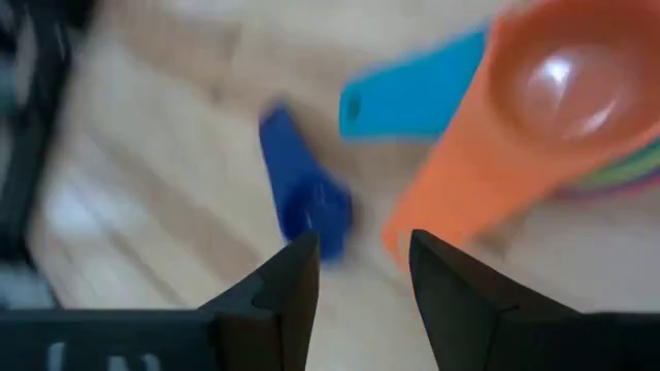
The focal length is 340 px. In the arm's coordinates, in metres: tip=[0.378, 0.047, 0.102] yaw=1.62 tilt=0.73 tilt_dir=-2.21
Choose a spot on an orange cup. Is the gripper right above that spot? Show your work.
Orange cup: pixel (543, 91)
Going straight down, the gripper lands at: (455, 231)
Error right in the picture ≈ 0.049 m
Error up in the picture ≈ 0.058 m
Picture right, in the arm's axes = (cos(yaw), sin(yaw)) = (cos(1.62), sin(1.62)) = (-0.049, 0.999)
Picture up, in the arm's axes = (-sin(yaw), cos(yaw)) = (-0.999, -0.049)
Move = error right × picture right + error up × picture up = 0.049 × (-0.049, 0.999) + 0.058 × (-0.999, -0.049) = (-0.060, 0.046) m
Goal = tip + move = (0.378, 0.047) + (-0.060, 0.046) = (0.318, 0.093) m
Distance to move = √((-0.060)² + 0.046²) = 0.076 m
Lined up (within 0.02 m)? 0.076 ≥ 0.02, so no
